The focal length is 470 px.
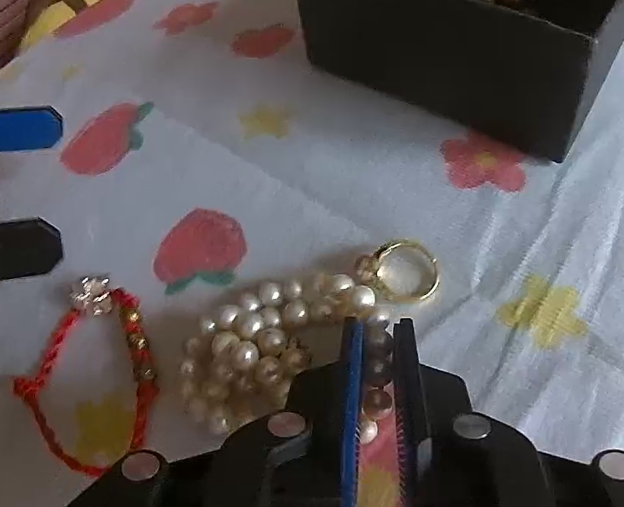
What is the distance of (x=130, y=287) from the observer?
0.521 ft

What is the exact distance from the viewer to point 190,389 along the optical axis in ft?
0.414

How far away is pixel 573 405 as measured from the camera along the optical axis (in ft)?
0.362

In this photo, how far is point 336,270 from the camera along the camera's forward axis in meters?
0.149

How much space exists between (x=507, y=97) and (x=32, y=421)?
203 mm

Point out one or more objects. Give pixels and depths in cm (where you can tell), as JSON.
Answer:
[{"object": "red bracelet", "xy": [89, 374]}, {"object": "pearls", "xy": [266, 343], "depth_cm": 12.7}, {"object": "gold ring", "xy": [407, 269]}, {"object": "black box", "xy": [457, 62], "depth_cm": 15.3}]

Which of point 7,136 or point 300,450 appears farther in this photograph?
point 7,136

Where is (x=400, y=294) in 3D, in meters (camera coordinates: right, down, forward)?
(0.027, 0.013, 0.140)

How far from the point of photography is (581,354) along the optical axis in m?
0.118

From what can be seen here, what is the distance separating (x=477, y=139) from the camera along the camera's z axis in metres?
0.171

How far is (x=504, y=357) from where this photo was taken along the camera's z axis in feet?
0.403

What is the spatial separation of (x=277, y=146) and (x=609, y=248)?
13.1cm

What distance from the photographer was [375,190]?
0.165m

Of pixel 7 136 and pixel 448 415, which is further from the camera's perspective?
pixel 7 136

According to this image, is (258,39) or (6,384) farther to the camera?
(258,39)

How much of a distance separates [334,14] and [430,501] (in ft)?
0.579

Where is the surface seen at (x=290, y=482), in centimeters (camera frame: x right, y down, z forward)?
(-0.5, 3.9, 7.3)
